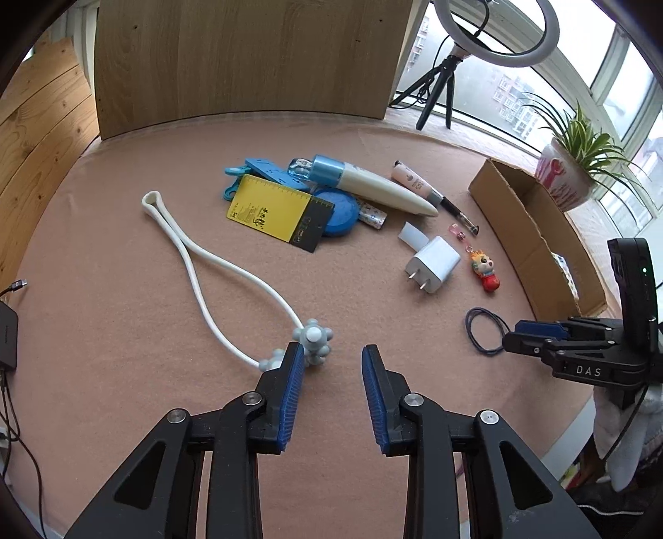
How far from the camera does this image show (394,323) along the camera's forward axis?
201 mm

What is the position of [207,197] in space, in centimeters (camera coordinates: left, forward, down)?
(12.9, 23.1, -8.8)

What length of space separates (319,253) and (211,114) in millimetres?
344

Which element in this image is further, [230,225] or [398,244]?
[398,244]

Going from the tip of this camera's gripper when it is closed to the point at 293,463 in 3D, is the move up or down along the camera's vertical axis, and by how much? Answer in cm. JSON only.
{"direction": "down", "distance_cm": 8.3}

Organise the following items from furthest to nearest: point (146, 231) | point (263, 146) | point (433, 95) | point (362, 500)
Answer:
point (433, 95) → point (263, 146) → point (146, 231) → point (362, 500)

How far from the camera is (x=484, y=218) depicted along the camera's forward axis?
1.024 feet

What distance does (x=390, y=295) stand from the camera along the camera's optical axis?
214mm

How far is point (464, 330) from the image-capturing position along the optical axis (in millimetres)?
211

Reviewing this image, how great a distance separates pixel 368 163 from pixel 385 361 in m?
0.252

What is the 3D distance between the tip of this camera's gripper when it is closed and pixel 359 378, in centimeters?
5.8

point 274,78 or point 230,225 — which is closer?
point 230,225

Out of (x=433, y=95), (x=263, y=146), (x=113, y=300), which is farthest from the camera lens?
(x=433, y=95)

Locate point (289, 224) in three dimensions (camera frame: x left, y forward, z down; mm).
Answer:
(39, 221, -52)

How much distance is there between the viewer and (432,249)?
221mm

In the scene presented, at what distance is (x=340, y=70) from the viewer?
32.5cm

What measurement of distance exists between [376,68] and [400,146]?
6.58 inches

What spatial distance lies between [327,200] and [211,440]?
0.213 m

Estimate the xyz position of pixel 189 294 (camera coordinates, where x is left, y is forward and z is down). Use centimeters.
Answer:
(11.2, 17.8, 1.0)

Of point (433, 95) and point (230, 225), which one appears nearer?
point (230, 225)

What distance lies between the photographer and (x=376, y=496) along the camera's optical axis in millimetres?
129

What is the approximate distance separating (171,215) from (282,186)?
4.59 inches

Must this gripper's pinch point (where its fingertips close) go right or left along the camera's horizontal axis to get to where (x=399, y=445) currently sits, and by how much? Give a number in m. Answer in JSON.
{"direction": "right", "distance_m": 0.020}

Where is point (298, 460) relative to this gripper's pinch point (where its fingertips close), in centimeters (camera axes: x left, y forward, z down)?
(2.2, 0.6, 8.1)

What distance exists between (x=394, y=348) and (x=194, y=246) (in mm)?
183

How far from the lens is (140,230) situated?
7.68 inches

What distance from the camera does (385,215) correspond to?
25.0 cm
